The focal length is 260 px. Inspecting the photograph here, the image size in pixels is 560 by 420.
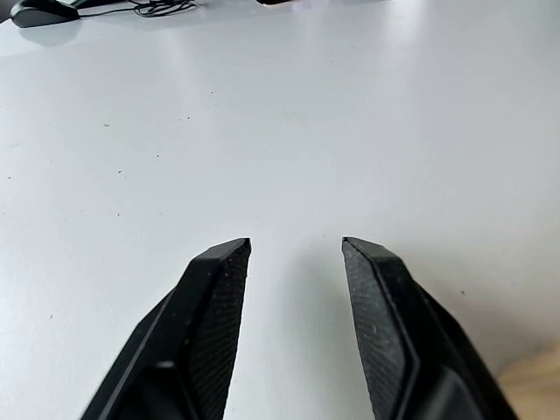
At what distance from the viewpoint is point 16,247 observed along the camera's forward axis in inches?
4.92

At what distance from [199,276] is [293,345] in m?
0.040

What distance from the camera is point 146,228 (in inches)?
5.08

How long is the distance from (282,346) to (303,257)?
0.038 metres

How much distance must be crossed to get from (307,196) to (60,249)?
4.71 inches

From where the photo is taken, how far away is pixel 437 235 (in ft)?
0.389

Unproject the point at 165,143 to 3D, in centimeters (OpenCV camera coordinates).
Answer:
(-8.2, -5.5, 17.7)

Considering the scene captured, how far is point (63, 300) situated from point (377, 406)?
120 mm

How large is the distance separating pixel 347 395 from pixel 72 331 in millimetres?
100

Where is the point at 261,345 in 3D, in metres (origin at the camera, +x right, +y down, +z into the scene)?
(-0.009, 0.038, 0.086)

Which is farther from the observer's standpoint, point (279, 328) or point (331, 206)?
point (331, 206)

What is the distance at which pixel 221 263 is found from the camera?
0.071 meters

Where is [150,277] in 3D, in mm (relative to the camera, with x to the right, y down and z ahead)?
(-58, 21, 111)

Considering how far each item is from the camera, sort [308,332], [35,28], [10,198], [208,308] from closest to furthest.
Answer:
[208,308] < [308,332] < [10,198] < [35,28]

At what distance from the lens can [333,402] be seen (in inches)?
3.01

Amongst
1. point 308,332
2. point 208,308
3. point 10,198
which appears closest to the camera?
point 208,308

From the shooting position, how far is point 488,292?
101mm

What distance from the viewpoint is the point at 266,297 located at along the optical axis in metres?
0.099

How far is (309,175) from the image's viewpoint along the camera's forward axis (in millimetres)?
150

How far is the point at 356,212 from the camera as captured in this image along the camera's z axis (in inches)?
5.13

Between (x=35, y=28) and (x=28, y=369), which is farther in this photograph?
(x=35, y=28)

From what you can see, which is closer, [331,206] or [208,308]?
[208,308]

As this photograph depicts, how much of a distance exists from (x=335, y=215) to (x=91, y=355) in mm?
111
